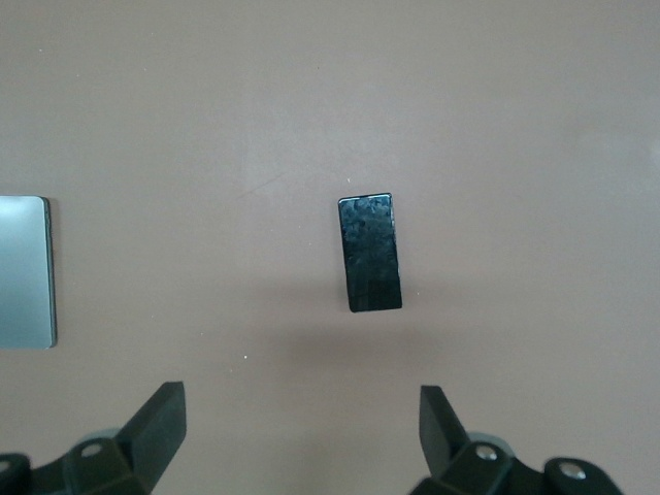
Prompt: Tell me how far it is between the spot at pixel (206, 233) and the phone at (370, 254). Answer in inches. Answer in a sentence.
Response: The segment joining the spot at pixel (206, 233) and the phone at (370, 254) has a length of 8.8 inches.

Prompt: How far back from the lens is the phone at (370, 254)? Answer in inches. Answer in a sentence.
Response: Along the camera's viewing axis, the phone at (370, 254) is 21.2 inches out.

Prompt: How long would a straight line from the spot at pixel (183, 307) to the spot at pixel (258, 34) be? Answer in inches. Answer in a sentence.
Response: The distance from the spot at pixel (183, 307) to the spot at pixel (258, 34) is 15.0 inches.

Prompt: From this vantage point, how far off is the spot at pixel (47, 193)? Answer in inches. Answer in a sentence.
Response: The distance from the camera to the spot at pixel (47, 193) is 21.2 inches.

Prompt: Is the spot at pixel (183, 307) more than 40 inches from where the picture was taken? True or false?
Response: False

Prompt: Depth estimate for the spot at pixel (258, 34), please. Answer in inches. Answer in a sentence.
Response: The spot at pixel (258, 34) appears at a camera distance of 20.4 inches.

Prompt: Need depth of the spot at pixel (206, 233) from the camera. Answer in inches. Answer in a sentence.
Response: Relative to the camera, the spot at pixel (206, 233) sits at a depth of 21.4 inches.

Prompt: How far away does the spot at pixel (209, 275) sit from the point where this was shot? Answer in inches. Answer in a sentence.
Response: Looking through the camera, the spot at pixel (209, 275) is about 21.6 inches away.

